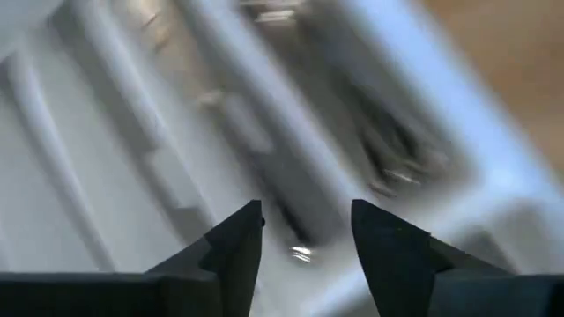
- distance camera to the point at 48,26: 18 centimeters.
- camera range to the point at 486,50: 15 centimeters.
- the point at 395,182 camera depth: 15 centimeters.
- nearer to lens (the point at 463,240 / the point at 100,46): The point at 463,240.
